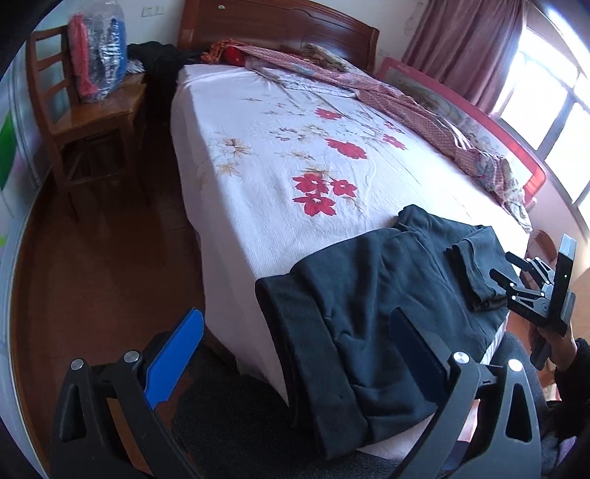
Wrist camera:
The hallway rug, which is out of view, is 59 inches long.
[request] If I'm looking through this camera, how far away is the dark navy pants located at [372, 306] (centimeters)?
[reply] 19.8
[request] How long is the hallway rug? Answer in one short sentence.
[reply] The hallway rug is 59 inches long.
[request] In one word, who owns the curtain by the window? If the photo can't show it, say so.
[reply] Unknown
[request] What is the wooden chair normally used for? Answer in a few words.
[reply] Sitting on.
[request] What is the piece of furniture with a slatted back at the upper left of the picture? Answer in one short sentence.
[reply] It is a wooden chair.
